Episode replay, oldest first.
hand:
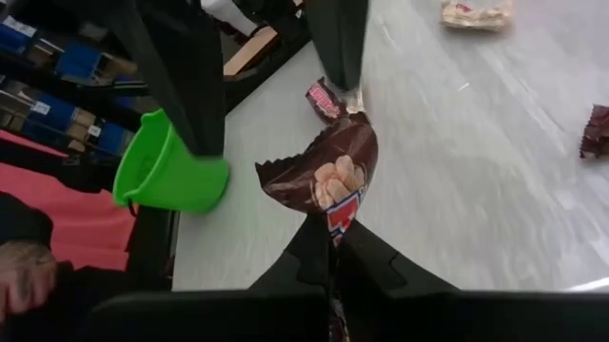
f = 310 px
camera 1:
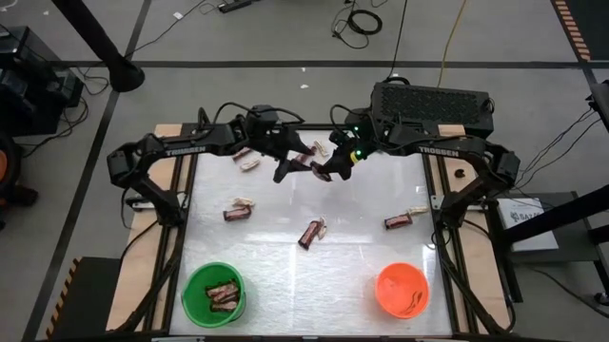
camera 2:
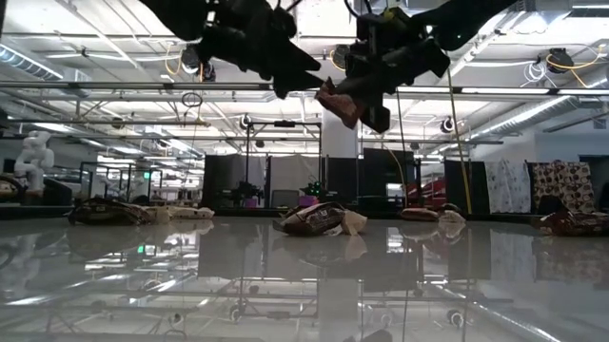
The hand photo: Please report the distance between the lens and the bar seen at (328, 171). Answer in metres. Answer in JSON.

{"answer_m": 0.096}

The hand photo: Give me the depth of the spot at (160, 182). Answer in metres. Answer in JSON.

{"answer_m": 0.429}

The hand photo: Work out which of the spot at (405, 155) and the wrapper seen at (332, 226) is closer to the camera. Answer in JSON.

{"answer": "wrapper seen at (332, 226)"}

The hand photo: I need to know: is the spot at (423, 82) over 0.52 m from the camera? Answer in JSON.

{"answer": false}

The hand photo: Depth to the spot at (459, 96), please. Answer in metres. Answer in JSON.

{"answer_m": 0.312}

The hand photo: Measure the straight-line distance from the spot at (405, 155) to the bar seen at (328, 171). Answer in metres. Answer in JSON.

{"answer_m": 0.253}

